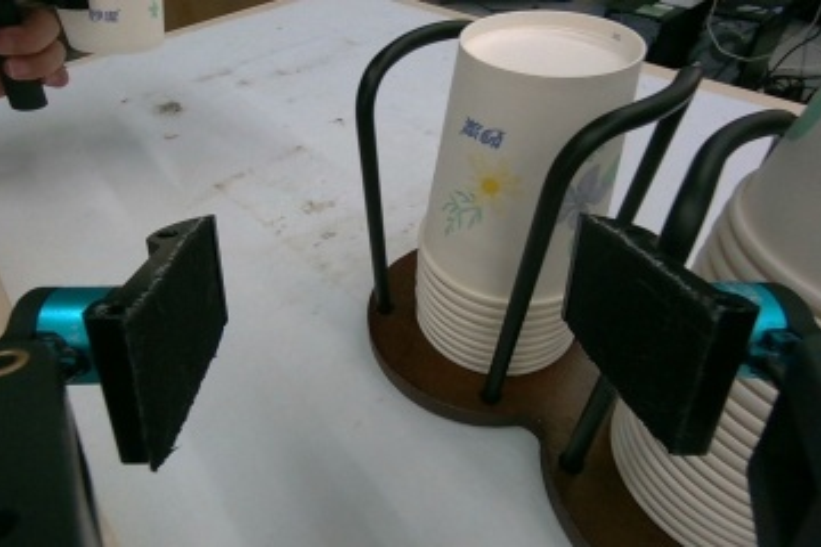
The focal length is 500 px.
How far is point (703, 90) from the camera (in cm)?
40.5
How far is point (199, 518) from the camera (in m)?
0.184
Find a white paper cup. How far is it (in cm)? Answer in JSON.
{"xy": [119, 28], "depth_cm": 26.8}
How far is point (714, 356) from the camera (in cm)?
7.1
